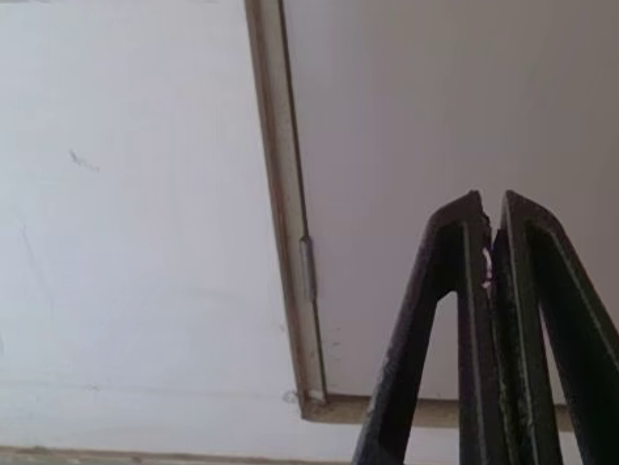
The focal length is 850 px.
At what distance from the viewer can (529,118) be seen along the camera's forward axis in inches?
37.66

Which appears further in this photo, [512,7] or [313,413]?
[313,413]

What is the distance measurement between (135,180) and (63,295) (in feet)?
0.82

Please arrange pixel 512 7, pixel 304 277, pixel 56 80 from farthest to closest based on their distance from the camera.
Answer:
pixel 304 277 → pixel 56 80 → pixel 512 7

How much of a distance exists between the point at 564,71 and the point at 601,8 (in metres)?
0.08

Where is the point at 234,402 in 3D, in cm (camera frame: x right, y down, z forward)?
(-10.7, 25.8, 131.0)

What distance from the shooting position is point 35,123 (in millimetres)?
1072

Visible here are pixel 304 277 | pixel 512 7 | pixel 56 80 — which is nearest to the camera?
pixel 512 7

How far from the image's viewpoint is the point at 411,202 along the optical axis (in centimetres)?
105.8

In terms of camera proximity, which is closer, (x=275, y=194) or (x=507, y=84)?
(x=507, y=84)

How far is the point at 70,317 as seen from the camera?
49.92 inches

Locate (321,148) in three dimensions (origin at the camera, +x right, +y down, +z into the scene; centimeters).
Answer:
(1.9, -10.0, 104.1)

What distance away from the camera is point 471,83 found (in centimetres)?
94.8

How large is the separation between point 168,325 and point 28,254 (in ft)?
0.68

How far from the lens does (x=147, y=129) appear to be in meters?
1.04

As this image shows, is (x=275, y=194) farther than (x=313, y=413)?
No

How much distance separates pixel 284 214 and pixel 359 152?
5.37 inches

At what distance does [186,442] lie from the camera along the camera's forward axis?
139.1 centimetres

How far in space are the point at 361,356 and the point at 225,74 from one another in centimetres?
46.8

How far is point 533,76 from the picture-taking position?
928 millimetres

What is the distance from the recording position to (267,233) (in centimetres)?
109.8

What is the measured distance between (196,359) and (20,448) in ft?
1.37

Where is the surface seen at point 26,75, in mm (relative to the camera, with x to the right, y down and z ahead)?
(-317, -179, 1033)
